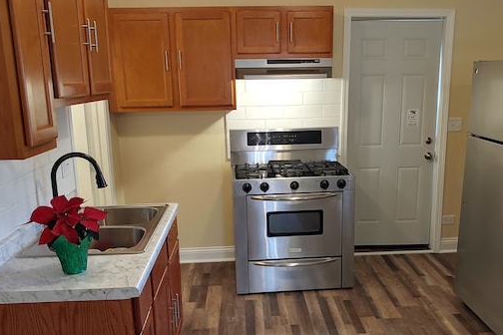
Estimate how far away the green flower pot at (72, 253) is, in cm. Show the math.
Edges: (49, 247), (89, 247)
Actual size ≈ 15.4 cm
Size in the image = 89 - 49 = 40 px
Focal length ≈ 510 px
Depth = focal length * actual size / size in the image = 510 * 15.4 / 40 = 196.3 cm
